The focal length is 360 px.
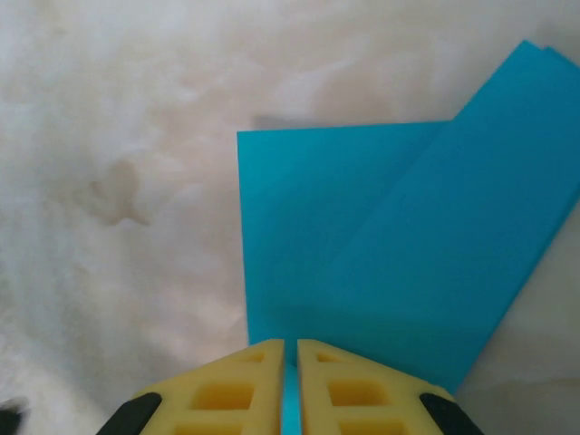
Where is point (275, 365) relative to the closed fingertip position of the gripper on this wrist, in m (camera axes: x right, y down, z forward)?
(-0.004, -0.005, -0.019)

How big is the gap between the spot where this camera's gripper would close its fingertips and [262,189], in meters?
0.045

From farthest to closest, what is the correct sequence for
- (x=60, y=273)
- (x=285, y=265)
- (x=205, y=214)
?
1. (x=60, y=273)
2. (x=205, y=214)
3. (x=285, y=265)

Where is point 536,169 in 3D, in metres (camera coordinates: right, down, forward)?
(0.043, -0.009, 0.062)

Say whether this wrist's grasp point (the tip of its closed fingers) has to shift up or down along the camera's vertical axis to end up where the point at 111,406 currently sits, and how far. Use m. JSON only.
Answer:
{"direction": "down", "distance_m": 0.057}

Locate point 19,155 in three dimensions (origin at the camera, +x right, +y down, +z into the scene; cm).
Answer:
(-15.3, -3.7, 19.8)

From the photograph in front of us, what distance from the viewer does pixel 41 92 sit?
0.172 metres

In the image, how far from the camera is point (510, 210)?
2.57 inches

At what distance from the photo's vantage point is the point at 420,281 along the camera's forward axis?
0.076 metres

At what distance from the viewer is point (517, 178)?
64 mm

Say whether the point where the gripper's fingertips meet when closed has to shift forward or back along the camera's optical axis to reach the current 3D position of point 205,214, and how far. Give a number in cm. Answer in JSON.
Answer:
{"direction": "forward", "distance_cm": 2.3}

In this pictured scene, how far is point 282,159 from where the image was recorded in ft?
0.301

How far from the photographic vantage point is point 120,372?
166mm

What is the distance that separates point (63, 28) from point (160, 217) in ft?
0.318

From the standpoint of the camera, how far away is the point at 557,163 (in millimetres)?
60

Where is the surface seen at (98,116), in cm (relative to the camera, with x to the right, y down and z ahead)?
(-7.9, -4.3, 14.5)

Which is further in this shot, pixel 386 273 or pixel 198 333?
pixel 198 333

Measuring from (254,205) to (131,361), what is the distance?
0.108 metres

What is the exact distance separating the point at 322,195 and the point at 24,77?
18.3cm

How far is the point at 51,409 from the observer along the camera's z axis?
229 millimetres

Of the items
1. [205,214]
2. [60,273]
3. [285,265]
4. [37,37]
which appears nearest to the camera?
[285,265]

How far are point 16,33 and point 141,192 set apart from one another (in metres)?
0.124

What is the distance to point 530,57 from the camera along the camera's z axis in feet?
0.199

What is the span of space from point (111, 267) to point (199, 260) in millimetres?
61

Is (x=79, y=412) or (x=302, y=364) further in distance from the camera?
(x=79, y=412)

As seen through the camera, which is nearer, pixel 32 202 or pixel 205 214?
pixel 205 214

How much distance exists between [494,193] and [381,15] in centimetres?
4.4
